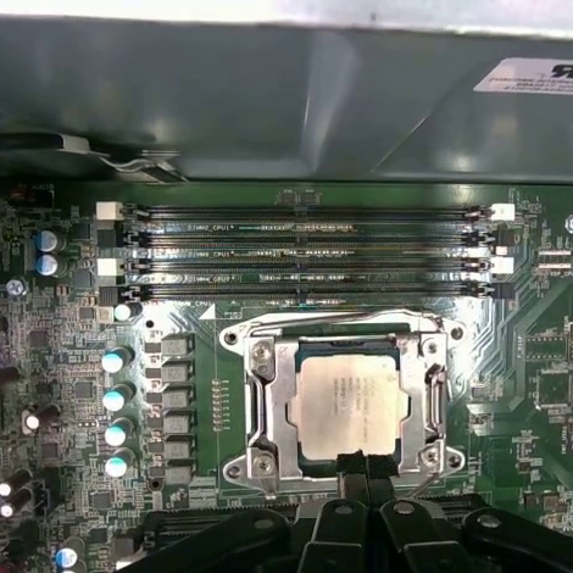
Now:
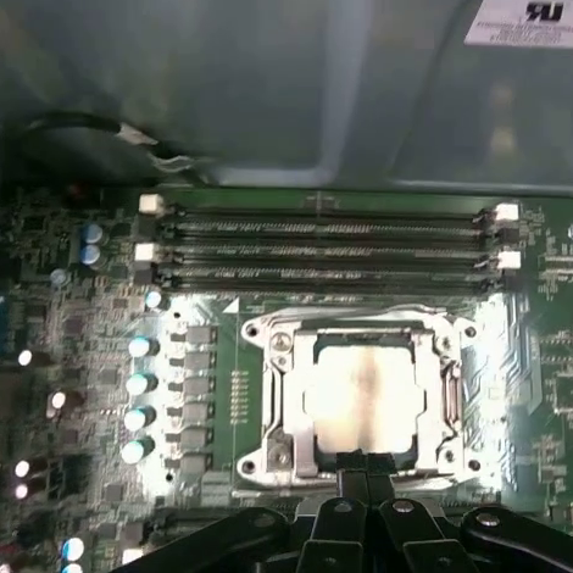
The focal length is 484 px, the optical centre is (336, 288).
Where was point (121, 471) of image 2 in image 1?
[106, 480]
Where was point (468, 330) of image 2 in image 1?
[455, 332]
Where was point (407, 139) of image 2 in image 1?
[398, 150]
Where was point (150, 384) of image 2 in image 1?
[128, 396]
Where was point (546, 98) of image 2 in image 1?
[561, 126]
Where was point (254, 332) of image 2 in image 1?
[232, 339]
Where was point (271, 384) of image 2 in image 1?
[253, 393]
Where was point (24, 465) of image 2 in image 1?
[6, 486]
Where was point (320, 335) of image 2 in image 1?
[301, 343]
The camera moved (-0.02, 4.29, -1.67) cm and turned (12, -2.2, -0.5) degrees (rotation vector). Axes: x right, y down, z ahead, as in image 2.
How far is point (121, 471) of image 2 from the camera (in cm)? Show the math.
Same point in image 1: (106, 480)
Lens distortion: small
Corrected for the turn = (106, 480) rotated by (-12, 2.2, 0.5) degrees = (101, 603)
Shift in y = 603 - 471 = 132 px
Pixels from centre = 603 - 288 = 315 px
Depth = (focal length * move down - pixels from centre * move ahead) / shift = (484 * 4.29 - 315 * (-1.67)) / 132 = (2076.36 - (-526.05)) / 132 = 2602.41 / 132 = 19.7 cm
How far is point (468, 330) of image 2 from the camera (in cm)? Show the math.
Same point in image 1: (455, 332)
Lens distortion: small
Corrected for the turn = (455, 332) rotated by (-12, 2.2, 0.5) degrees = (480, 440)
Shift in y = 440 - 330 = 110 px
Pixels from centre = 440 - 288 = 152 px
Depth = (focal length * move down - pixels from centre * move ahead) / shift = (484 * 4.29 - 152 * (-1.67)) / 110 = (2076.36 - (-253.84)) / 110 = 2330.2 / 110 = 21.2 cm
